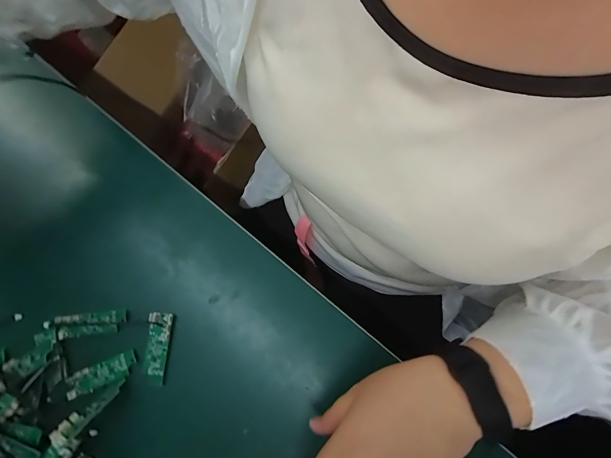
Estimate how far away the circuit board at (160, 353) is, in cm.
34.2
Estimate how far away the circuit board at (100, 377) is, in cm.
33.7
